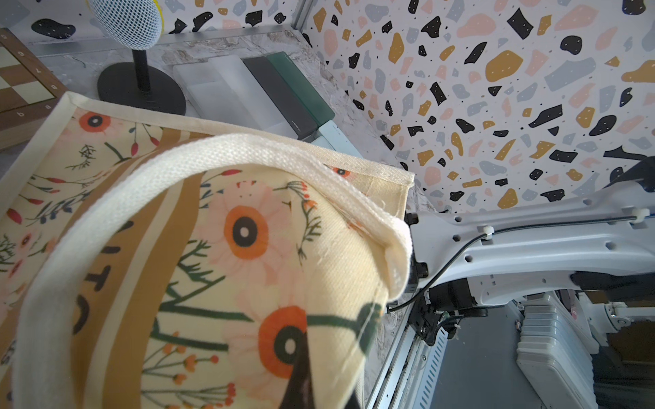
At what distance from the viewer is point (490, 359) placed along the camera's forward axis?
62.0cm

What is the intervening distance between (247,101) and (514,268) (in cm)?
48.3

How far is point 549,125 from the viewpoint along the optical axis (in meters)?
0.541

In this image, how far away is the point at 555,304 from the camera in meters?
0.742

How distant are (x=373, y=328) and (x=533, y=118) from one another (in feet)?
2.345

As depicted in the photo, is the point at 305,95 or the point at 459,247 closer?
the point at 459,247

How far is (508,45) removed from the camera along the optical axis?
0.509 m

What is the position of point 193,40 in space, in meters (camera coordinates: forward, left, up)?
(0.486, 0.276, 0.344)

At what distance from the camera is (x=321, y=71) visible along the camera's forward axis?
67.4 centimetres

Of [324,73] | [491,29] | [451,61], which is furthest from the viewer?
[324,73]

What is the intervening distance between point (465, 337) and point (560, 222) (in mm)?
533

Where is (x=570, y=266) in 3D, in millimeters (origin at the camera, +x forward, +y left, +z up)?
(188, -202, -40)

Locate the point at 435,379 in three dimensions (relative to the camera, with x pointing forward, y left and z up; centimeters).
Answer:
(49.8, -24.2, -33.8)

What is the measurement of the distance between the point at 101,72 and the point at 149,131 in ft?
0.912

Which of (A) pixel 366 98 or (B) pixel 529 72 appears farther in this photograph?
(A) pixel 366 98

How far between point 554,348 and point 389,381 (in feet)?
1.860

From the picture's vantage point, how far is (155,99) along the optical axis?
372mm

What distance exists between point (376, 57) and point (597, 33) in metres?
0.437

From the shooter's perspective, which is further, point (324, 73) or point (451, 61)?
point (324, 73)

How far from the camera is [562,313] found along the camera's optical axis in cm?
73.2

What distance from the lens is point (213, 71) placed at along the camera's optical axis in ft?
1.456

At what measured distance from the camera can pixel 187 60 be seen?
0.450 m

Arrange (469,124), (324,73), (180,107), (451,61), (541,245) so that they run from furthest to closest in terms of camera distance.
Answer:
1. (324,73)
2. (469,124)
3. (451,61)
4. (180,107)
5. (541,245)
